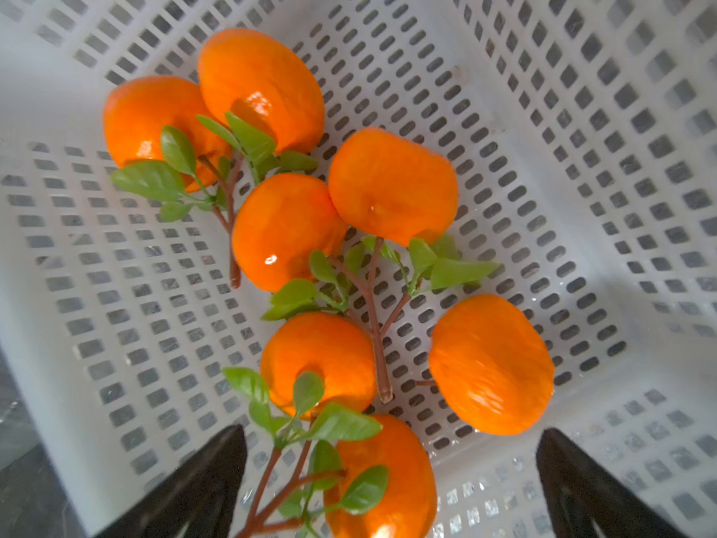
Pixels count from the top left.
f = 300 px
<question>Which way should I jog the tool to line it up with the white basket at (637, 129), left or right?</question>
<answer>I'm going with right.</answer>
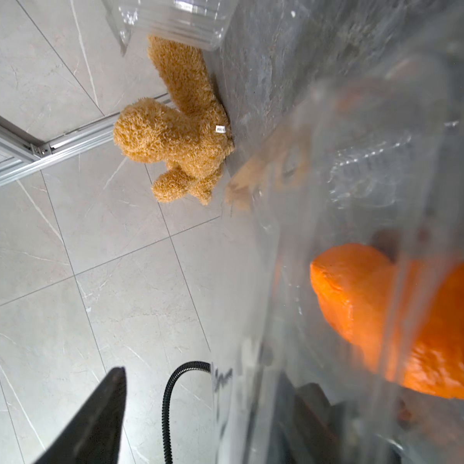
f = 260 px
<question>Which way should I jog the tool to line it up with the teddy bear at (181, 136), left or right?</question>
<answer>I'm going with left.</answer>
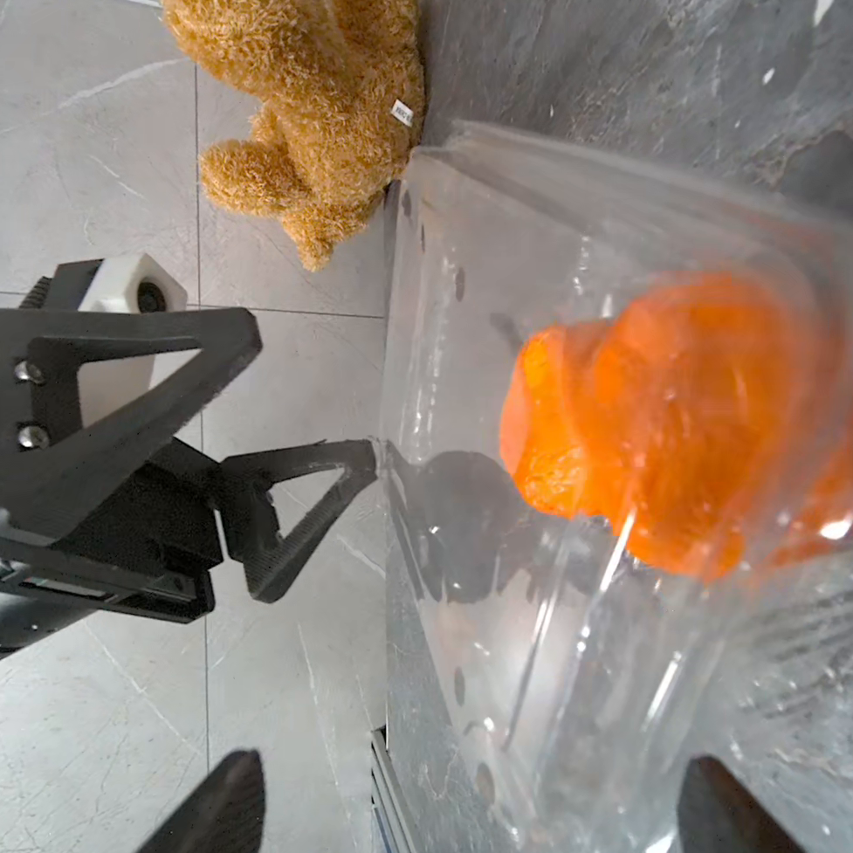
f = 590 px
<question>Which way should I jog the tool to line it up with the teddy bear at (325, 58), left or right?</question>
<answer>I'm going with left.</answer>
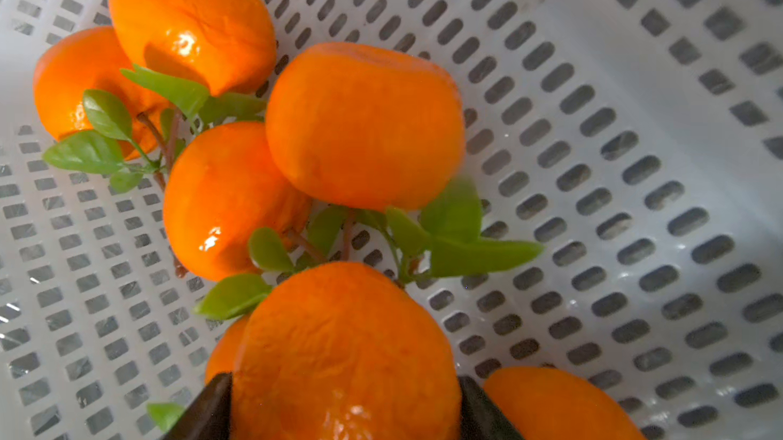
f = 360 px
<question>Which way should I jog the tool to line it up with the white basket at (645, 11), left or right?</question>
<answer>I'm going with right.</answer>
